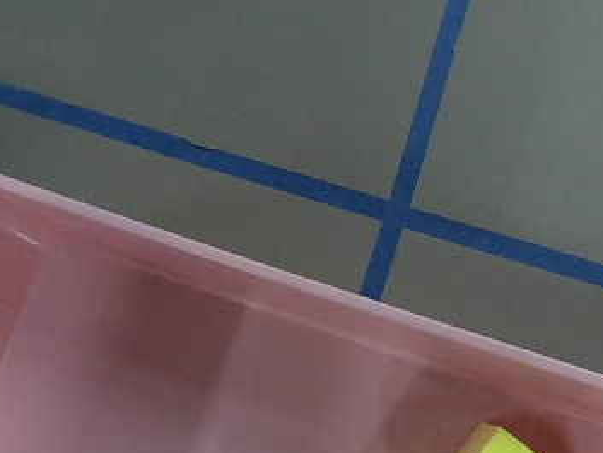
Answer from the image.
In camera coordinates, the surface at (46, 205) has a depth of 0.27 meters.
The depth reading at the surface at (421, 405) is 0.33 meters.
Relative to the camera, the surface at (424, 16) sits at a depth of 0.37 meters.
